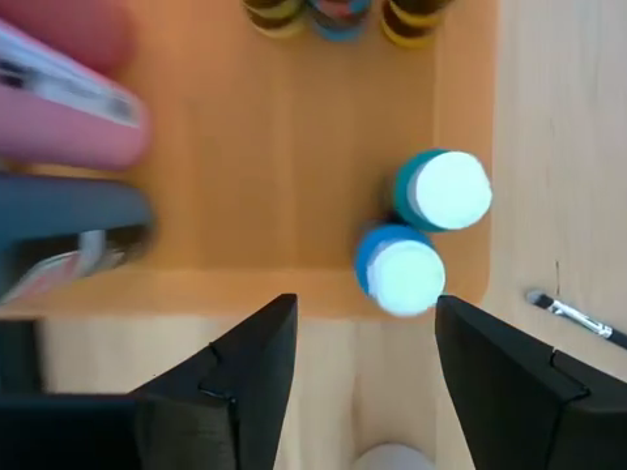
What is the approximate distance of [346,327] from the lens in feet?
0.83

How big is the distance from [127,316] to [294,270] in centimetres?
10.6

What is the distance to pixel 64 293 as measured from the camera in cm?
25.8

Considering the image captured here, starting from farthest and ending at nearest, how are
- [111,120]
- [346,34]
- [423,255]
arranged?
[346,34], [111,120], [423,255]

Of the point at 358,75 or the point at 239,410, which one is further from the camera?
the point at 358,75

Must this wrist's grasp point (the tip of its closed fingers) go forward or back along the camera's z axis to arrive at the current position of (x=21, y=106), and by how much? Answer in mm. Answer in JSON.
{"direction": "forward", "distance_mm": 35}

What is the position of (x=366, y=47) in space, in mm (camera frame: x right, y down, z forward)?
(30, -106, 239)

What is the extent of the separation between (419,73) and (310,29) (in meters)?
0.07

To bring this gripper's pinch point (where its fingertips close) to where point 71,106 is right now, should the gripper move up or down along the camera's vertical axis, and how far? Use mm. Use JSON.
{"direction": "up", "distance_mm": 71}

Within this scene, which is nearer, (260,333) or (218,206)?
(260,333)

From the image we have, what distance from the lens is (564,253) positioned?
24.5 cm

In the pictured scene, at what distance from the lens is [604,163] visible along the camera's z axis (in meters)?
0.24

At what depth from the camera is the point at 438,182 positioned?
144 millimetres

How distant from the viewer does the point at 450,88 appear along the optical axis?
239mm

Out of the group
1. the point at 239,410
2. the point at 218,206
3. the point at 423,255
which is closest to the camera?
the point at 239,410

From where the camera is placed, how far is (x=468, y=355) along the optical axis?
85 mm

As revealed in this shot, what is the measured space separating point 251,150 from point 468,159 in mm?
138

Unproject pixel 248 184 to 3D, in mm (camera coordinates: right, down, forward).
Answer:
(-38, -29, 248)

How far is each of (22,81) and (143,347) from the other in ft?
0.55

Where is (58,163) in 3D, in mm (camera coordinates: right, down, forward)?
(-112, -31, 188)

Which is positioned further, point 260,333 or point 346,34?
point 346,34

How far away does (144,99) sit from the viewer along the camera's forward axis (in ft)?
0.81

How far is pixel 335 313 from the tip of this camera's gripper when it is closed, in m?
0.15

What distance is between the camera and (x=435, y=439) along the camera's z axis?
0.26 m

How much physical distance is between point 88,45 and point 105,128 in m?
0.04

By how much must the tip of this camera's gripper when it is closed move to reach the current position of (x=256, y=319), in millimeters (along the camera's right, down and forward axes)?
(-25, -3, -20)

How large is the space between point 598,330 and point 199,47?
0.939ft
